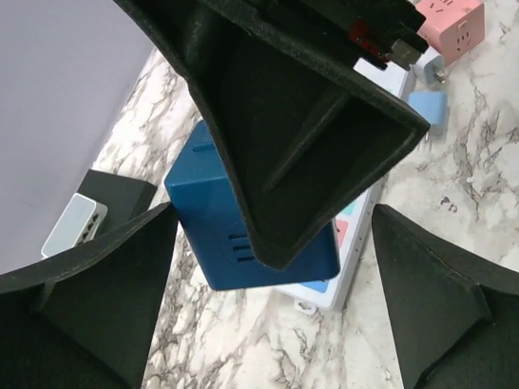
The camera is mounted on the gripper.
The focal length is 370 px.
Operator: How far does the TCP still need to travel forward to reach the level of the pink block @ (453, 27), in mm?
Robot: 301
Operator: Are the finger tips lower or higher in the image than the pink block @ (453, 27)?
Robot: lower
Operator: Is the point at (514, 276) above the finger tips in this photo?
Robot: no
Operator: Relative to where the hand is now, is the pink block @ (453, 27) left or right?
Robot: right
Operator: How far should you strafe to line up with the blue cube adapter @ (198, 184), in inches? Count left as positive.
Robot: +1.0
